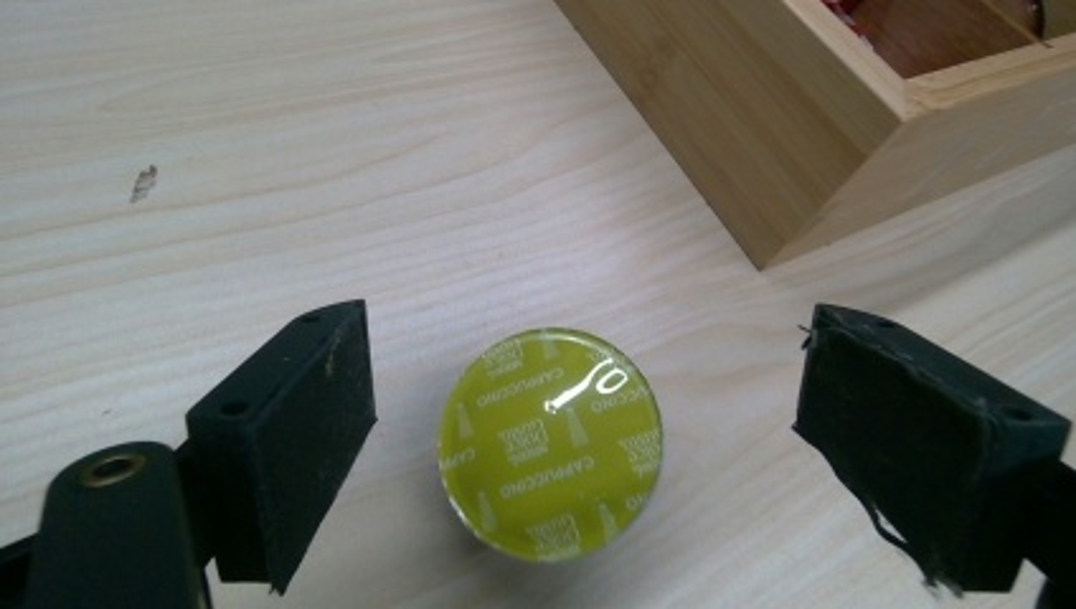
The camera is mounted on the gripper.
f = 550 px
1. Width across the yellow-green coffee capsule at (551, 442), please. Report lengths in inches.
Something like 2.0 in.
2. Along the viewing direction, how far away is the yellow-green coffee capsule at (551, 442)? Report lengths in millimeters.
Maybe 119 mm.
